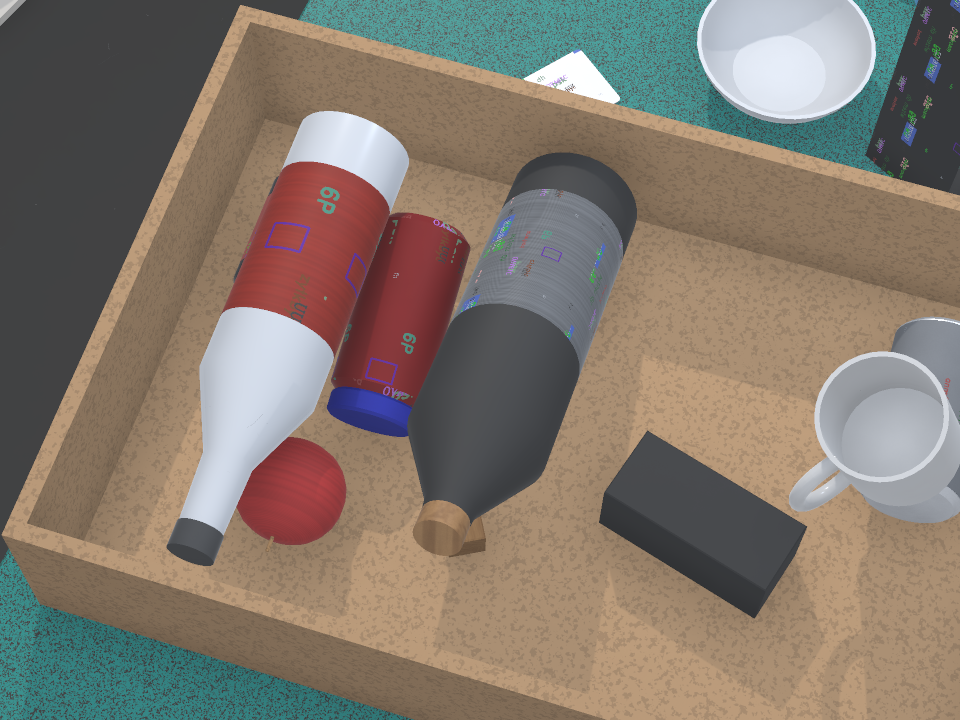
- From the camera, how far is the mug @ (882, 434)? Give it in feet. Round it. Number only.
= 4
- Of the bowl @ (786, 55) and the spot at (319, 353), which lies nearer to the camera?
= spot at (319, 353)
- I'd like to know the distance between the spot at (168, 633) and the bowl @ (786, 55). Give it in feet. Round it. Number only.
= 2
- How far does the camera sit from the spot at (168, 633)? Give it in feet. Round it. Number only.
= 4
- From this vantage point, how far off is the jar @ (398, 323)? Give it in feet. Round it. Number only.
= 4
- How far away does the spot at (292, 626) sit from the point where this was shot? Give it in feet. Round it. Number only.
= 4
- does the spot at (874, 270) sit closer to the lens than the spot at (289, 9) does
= yes
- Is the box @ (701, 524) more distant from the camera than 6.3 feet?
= no
